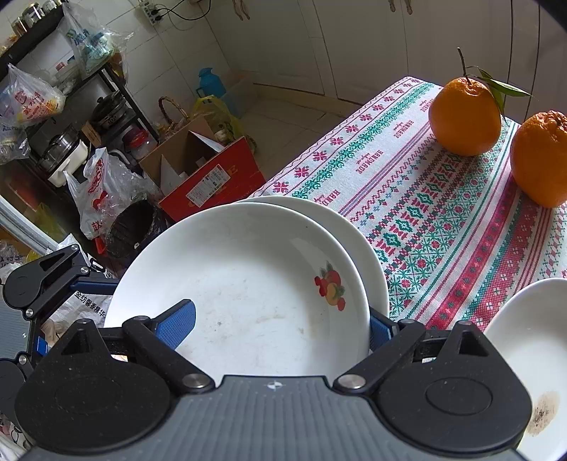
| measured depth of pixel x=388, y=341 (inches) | 3 |
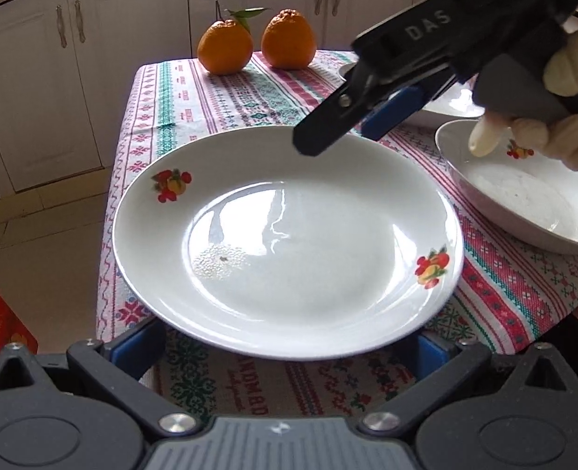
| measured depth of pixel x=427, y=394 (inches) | 3 |
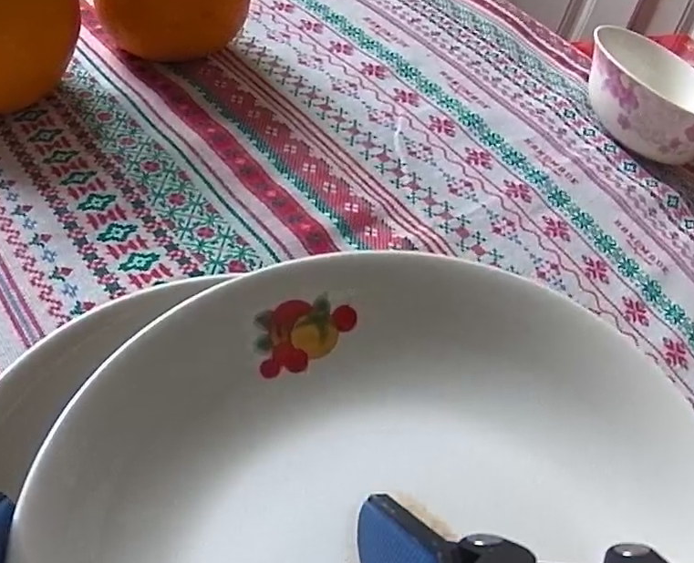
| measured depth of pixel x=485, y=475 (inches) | 7 |
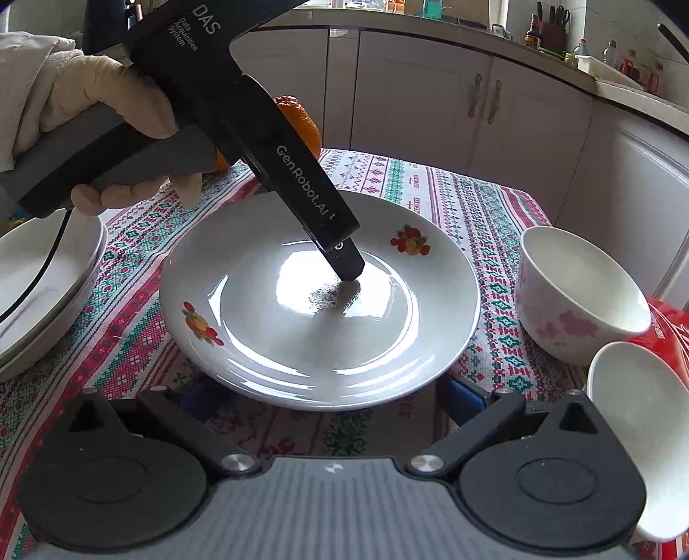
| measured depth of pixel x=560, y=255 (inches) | 8 |
